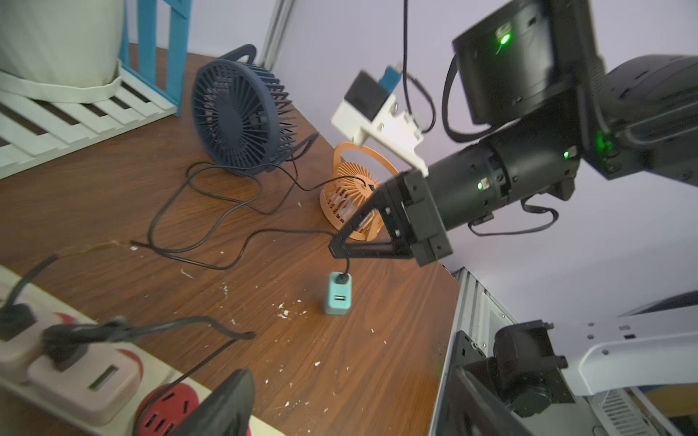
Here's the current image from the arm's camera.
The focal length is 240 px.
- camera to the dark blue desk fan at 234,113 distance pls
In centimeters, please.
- ~31.8 centimeters
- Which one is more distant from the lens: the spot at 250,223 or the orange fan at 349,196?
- the orange fan at 349,196
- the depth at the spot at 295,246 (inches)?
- ~14.2 inches
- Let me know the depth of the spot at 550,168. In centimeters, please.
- ~18.1 centimeters
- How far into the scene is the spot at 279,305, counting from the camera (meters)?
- ~0.297 meters
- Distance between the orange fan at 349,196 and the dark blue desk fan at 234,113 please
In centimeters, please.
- ~19.2 centimeters
